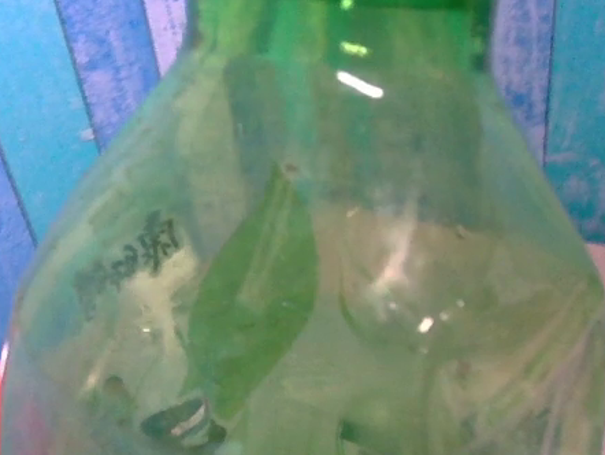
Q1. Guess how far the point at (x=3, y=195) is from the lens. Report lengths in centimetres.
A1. 50.2

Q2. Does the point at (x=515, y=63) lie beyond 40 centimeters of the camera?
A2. Yes

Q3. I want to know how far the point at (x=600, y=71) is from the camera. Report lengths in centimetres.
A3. 58.0

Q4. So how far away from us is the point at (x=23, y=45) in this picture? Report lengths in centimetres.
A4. 50.1

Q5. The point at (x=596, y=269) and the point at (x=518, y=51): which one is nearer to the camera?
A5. point at (x=596, y=269)

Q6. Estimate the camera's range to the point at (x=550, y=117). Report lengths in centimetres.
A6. 63.0

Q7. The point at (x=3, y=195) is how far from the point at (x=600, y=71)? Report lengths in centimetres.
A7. 62.0

